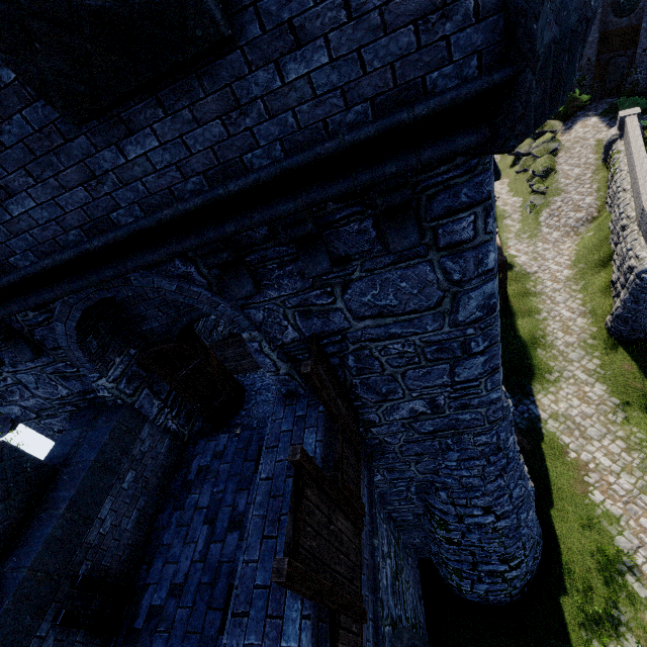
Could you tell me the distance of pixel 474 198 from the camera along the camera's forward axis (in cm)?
331

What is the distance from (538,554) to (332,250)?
12323 millimetres

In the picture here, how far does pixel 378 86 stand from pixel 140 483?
22.3 ft

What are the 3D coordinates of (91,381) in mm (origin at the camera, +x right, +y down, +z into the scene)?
(-4023, 1008, 5609)

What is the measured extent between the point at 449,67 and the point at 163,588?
7.24m

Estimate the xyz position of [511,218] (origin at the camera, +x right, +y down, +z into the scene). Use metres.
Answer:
(14.18, -7.91, 24.45)

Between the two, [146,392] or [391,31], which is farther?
[146,392]

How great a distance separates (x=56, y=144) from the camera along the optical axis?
8.89 feet

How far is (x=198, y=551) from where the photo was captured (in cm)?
518

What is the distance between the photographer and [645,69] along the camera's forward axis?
23.9 metres

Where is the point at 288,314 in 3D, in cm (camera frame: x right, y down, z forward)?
(-48, -12, 445)

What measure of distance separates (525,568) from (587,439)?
630cm

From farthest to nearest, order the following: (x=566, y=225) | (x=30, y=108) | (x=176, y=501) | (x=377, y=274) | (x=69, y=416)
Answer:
(x=566, y=225) > (x=69, y=416) > (x=176, y=501) > (x=377, y=274) > (x=30, y=108)

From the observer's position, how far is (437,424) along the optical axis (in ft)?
19.8

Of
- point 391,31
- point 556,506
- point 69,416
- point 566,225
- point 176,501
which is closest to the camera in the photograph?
point 391,31

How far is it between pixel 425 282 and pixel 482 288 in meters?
0.74

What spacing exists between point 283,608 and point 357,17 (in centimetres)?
512

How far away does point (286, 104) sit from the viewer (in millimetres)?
2430

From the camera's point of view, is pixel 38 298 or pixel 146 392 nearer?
pixel 38 298

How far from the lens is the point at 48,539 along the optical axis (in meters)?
4.33

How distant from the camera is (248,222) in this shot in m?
3.14

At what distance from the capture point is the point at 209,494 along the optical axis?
5.86 m

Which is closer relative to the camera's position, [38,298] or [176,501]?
[38,298]
